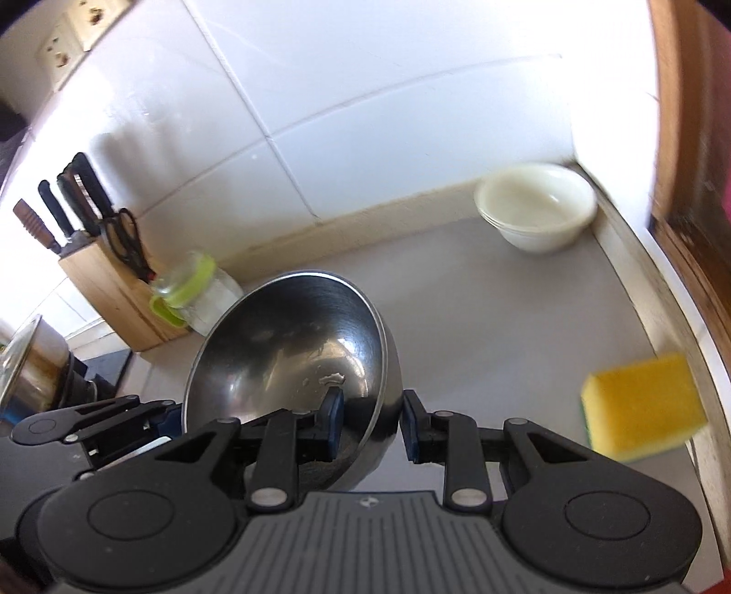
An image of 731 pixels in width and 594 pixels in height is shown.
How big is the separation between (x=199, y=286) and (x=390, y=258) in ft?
0.716

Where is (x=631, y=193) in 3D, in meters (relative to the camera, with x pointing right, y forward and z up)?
(0.217, 0.207, 0.102)

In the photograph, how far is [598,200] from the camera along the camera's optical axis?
0.259m

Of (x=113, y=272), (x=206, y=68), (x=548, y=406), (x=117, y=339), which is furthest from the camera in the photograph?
(x=117, y=339)

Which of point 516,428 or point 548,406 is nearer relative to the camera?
point 516,428

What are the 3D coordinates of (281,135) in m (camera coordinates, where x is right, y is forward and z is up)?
(-0.091, 0.313, 0.190)

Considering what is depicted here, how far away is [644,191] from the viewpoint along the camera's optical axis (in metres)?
0.184

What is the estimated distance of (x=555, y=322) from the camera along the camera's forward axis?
248mm

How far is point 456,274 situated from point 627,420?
8.27 inches

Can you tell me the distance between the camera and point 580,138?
272mm

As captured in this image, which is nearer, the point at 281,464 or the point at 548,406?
the point at 281,464

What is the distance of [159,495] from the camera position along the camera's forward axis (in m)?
0.050

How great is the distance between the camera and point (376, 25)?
0.728ft

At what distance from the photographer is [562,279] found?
0.269 metres

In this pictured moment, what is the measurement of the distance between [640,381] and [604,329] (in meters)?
0.078

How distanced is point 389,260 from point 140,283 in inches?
13.07

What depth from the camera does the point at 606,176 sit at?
24.4cm
